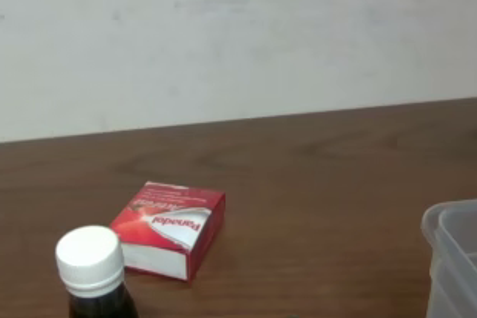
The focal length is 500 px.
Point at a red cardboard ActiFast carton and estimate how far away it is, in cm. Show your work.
Location: (164, 226)
Edge pixels: (117, 217), (211, 238)
Span in the image = sqrt((211 - 117)**2 + (238 - 217)**2) = 96 px
True span ~ 7.4 cm
Distance = focal length * true span / span in the image = 500 * 7.4 / 96 = 38.5 cm
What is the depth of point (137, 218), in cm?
38.2
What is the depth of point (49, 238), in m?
0.429
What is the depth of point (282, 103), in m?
0.608
